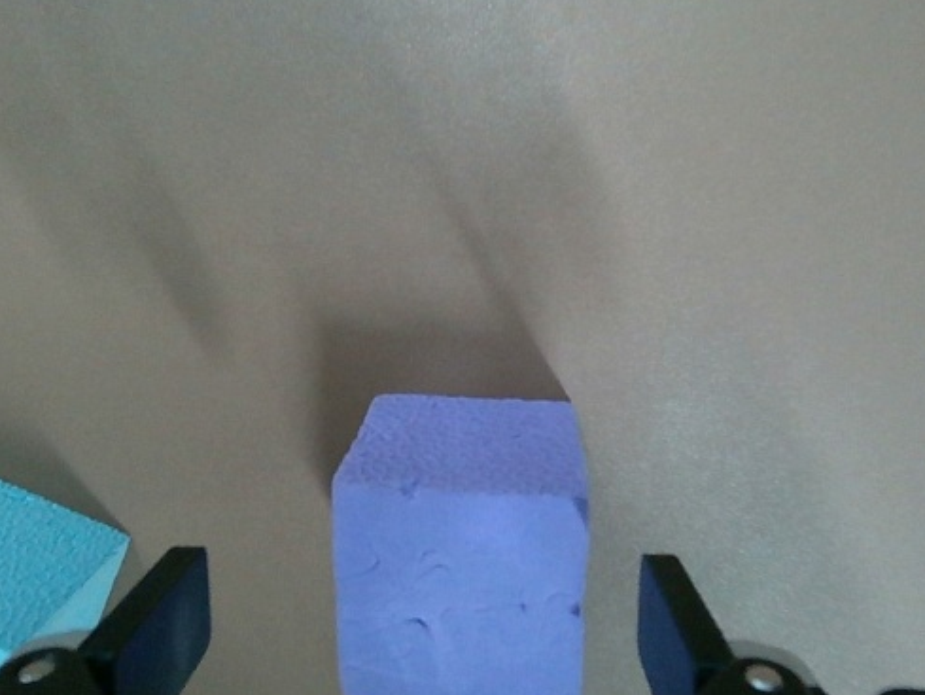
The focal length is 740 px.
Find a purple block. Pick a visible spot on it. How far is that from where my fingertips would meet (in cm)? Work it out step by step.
Where the fingertips would meet: pixel (425, 592), depth ≈ 16.4 cm
Purple block: pixel (458, 495), depth ≈ 16.4 cm
Forward = object depth - fingertip depth = 16.4 - 16.4 = 0.0 cm
Right of the fingertips ≈ 0.8 cm
Down from the fingertips ≈ -2.2 cm
Straight-line distance = √(forward² + right² + down²) = √(0.0² + 0.8² + (-2.2)²) = 2.3 cm
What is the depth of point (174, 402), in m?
0.227
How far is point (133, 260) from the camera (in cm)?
21.7
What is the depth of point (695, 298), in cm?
21.0
